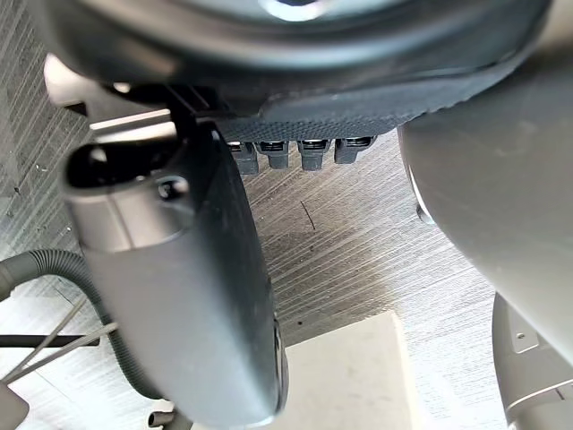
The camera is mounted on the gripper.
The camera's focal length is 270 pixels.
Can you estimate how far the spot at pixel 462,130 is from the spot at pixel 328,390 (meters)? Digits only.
0.769
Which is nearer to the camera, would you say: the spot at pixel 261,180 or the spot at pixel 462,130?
spot at pixel 462,130
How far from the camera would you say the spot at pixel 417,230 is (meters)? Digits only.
0.696
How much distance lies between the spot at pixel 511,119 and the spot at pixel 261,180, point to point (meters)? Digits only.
0.675
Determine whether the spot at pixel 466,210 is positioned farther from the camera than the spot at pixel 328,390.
no
